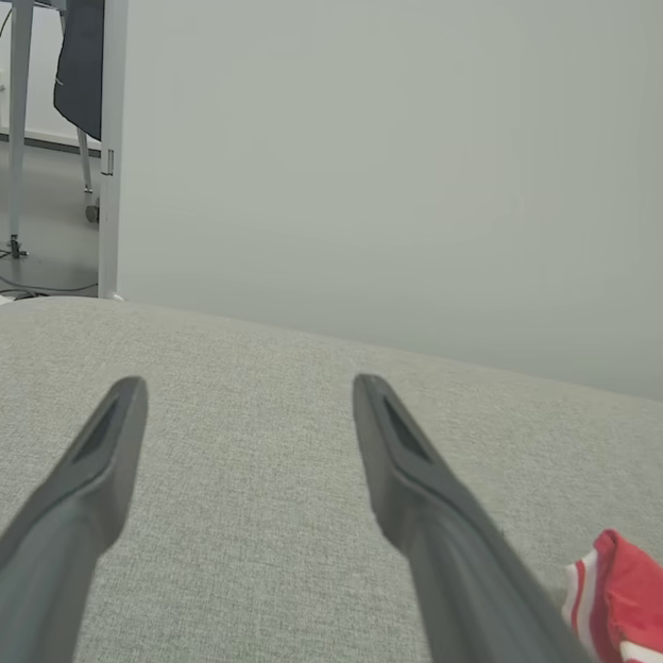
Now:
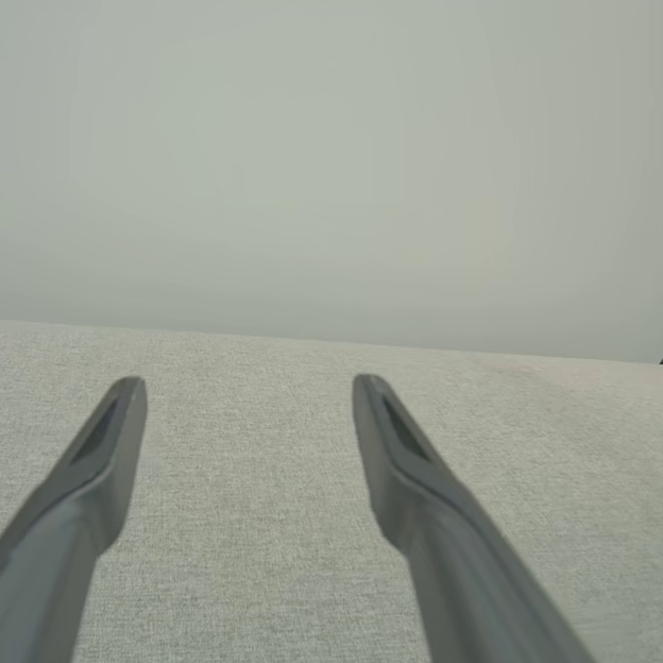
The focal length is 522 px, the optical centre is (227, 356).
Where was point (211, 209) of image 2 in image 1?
[415, 241]
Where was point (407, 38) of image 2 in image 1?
[640, 92]
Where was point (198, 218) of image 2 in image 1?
[401, 247]
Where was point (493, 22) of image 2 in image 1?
out of view
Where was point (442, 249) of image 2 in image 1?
[650, 299]
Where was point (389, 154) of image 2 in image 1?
[605, 201]
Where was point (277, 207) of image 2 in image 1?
[481, 244]
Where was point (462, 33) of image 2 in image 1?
out of view
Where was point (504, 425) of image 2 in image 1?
out of view
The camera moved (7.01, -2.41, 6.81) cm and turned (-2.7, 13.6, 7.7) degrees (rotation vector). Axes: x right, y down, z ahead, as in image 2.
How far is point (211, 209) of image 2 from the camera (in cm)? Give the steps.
Same point in image 1: (415, 241)
Lens distortion: small
With the camera's turn undone = (415, 241) rotated by (2.7, -13.6, -7.7) degrees = (268, 206)
Disparity in x = 268 - 211 = 57 px
Pixels from centre = 268 - 227 = 41 px
Depth = (focal length * move right - pixels from centre * move ahead) / disparity = (522 * 7.01 - 41 * 6.81) / 57 = (3659.22 - 279.21) / 57 = 3380.01 / 57 = 59.3 cm
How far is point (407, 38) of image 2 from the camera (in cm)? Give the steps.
Same point in image 1: (640, 92)
Lens distortion: too large to triangulate
Depth by eye ≈ 51.7 cm
